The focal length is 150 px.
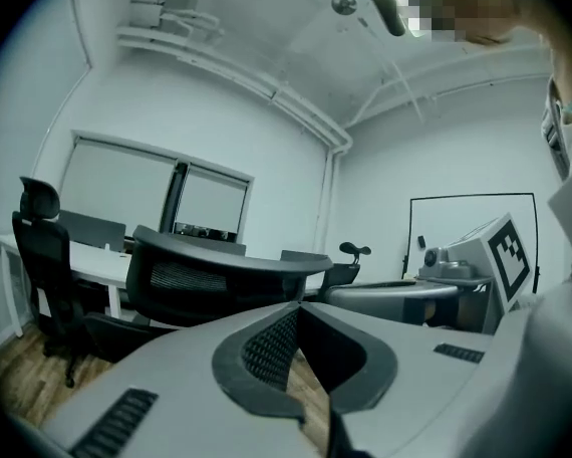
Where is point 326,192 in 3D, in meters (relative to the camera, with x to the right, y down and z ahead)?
(0.604, -0.550, 2.180)

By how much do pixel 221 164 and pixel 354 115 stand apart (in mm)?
2111

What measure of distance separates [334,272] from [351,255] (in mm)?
853

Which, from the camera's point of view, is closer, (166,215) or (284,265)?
(284,265)

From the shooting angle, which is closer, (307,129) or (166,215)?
(166,215)

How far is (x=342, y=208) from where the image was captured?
215.7cm

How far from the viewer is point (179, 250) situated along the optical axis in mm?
118

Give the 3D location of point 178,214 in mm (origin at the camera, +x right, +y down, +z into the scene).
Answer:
(-1097, -145, 1375)

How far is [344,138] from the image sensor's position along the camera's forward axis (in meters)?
1.87

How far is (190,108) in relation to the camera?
1.20m

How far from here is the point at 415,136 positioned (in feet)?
4.59

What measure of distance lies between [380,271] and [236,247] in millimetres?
1652

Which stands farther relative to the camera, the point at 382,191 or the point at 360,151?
the point at 360,151

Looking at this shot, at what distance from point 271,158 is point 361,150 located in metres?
1.44

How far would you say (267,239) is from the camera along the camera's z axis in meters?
1.71

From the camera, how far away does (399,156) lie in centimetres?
157.5

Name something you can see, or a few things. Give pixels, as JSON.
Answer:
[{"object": "backrest", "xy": [212, 275]}]

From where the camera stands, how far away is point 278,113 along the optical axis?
1757mm
